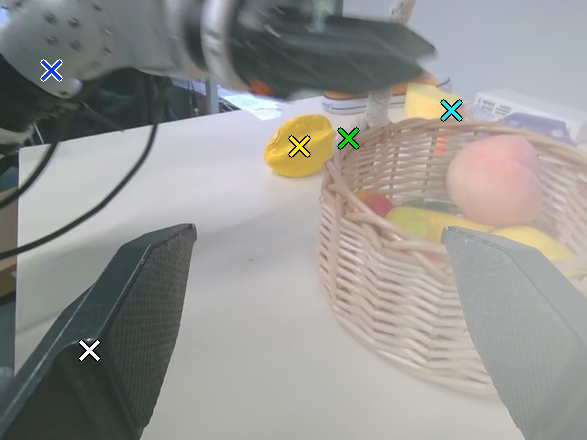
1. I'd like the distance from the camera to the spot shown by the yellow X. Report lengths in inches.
17.1
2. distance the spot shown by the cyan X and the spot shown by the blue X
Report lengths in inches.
22.0
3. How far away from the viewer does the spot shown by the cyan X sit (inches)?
23.0
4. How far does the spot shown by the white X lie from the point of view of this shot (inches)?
2.2
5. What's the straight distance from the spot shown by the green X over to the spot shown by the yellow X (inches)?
5.8
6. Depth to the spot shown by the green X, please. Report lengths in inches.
11.5
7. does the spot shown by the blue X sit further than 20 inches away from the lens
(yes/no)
No
